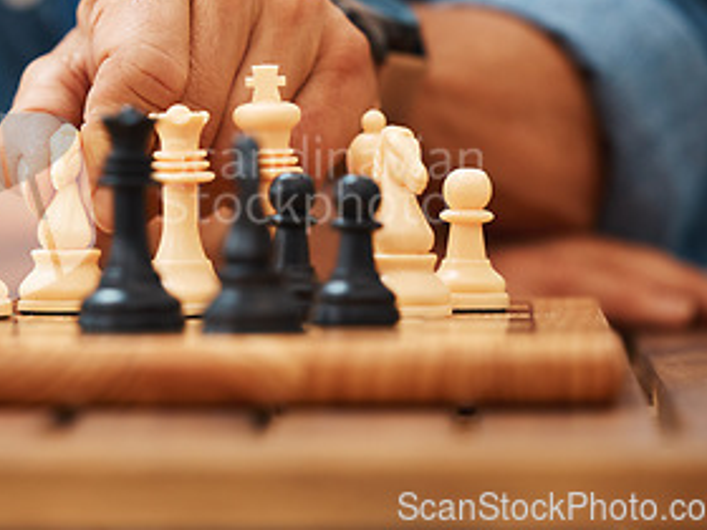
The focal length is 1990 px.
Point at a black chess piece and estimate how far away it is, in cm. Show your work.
Pixel: (130, 243)
Endpoints: (127, 107), (132, 331)
Size in the image = √((132 - 127)² + (331 - 107)²) = 224 px
True size ≈ 6.0 cm
Depth = focal length × true size / size in the image = 1990 × 6.0 / 224 = 53.3 cm
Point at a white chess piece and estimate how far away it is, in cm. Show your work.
Pixel: (183, 208)
Endpoints: (178, 104), (190, 314)
Size in the image = √((190 - 178)² + (314 - 104)²) = 210 px
True size ≈ 6.1 cm
Depth = focal length × true size / size in the image = 1990 × 6.1 / 210 = 57.8 cm
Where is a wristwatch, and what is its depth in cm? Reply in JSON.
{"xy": [380, 31], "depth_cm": 65.6}
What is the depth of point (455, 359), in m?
0.483
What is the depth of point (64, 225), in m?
0.584
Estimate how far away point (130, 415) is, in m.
0.481
